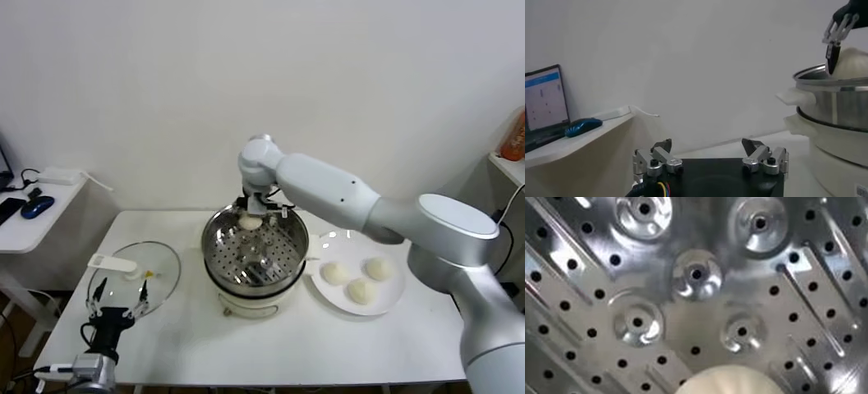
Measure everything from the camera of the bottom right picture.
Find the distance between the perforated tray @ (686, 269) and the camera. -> It's roughly 0.250 metres from the lens.
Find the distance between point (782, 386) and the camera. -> Somewhere near 0.276 metres.
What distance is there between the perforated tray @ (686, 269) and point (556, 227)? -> The distance is about 0.082 metres.
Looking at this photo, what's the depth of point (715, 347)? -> The depth is 0.266 metres.
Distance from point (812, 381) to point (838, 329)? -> I get 0.043 metres.
